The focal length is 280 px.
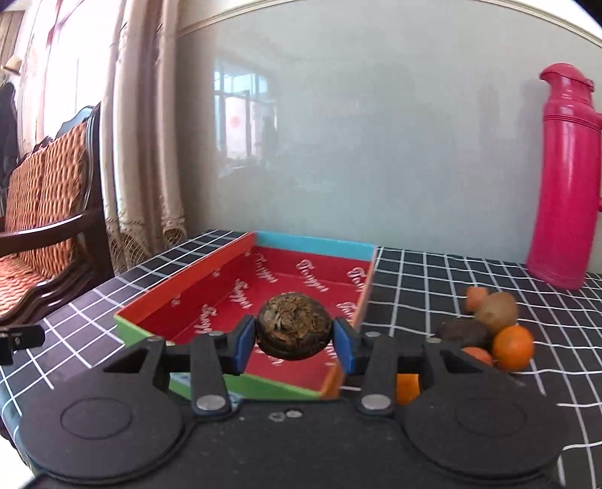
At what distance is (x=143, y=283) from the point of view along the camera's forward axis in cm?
36.2

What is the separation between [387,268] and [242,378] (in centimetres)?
32.5

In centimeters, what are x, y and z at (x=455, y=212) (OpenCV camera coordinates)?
(29.8, -8.2, 45.8)

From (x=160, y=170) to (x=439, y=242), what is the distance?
0.623 m

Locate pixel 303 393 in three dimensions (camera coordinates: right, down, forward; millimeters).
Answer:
(4, 68, 127)

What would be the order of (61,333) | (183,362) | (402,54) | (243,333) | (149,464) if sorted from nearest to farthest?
(149,464) < (183,362) < (243,333) < (61,333) < (402,54)

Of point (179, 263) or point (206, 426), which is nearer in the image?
point (206, 426)

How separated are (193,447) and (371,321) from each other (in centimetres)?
26.3

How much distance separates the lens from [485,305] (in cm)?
22.0

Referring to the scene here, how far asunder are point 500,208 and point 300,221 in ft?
1.352

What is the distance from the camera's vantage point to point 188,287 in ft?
0.881

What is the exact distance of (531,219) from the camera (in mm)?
393

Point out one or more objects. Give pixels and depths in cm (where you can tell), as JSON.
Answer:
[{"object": "pink flask", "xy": [564, 176]}, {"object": "empty coloured box", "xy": [210, 289], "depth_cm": 30.5}, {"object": "dark round fruit", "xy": [294, 327], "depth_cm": 11.5}]

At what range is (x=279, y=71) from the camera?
0.493 metres

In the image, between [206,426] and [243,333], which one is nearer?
[206,426]

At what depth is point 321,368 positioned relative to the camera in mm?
217

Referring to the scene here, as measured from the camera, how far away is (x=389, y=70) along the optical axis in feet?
1.368

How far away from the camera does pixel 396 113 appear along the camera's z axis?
443 mm
